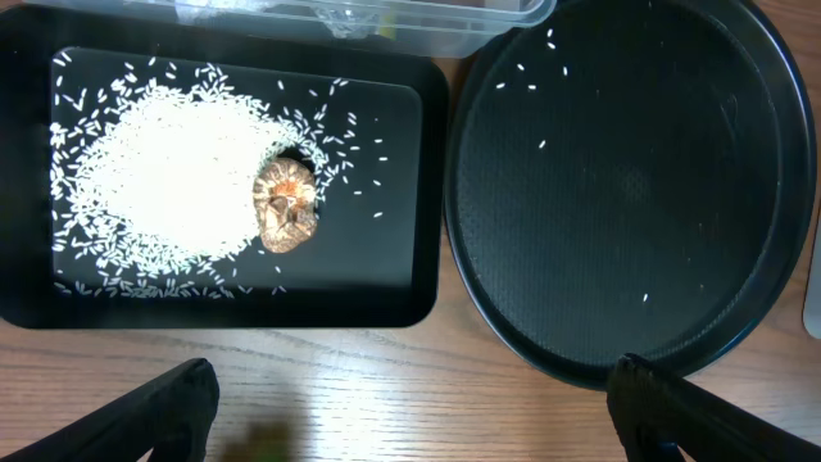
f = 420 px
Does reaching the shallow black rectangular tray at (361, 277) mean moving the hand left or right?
Left, judging by the image.
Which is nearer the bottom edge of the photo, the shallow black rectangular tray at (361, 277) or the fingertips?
The fingertips are closer to the bottom edge than the shallow black rectangular tray at (361, 277).
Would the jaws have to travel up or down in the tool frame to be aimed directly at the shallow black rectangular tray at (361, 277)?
Move the gripper down.
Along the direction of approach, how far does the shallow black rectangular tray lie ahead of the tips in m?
Around 0.204 meters to go.
